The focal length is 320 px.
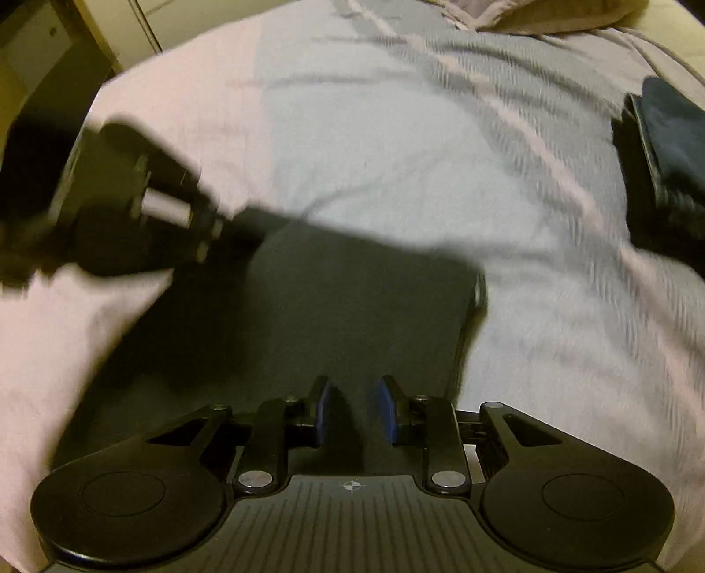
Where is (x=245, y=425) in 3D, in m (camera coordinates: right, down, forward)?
(-0.027, 0.035, 0.082)

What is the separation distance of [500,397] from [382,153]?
7.61 inches

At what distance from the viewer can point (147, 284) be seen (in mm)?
227

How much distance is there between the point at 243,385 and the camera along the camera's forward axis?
158mm

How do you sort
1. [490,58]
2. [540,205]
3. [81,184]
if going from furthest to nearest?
[490,58]
[540,205]
[81,184]

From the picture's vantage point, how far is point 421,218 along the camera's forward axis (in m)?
0.202

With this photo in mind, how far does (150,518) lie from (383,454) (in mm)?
111

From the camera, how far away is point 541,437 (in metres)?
0.066

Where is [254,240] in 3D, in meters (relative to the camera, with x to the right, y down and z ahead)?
(-0.062, -0.042, 0.217)

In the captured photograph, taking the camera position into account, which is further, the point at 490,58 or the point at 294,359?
the point at 490,58

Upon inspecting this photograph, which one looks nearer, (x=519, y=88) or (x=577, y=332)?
(x=577, y=332)

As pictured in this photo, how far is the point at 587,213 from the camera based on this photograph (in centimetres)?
18.4

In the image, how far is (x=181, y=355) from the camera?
193mm

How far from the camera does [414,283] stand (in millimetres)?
184

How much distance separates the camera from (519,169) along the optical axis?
208 millimetres

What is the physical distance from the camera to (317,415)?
0.302 ft

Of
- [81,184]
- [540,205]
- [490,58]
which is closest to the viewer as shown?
[81,184]

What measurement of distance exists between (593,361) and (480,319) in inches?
3.06

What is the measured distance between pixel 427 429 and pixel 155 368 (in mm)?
190

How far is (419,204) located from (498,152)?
9.1cm

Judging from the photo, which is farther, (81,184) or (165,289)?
(165,289)

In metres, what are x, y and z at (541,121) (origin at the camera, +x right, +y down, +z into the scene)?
(0.189, -0.170, 0.230)

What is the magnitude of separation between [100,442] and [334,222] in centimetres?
22.1
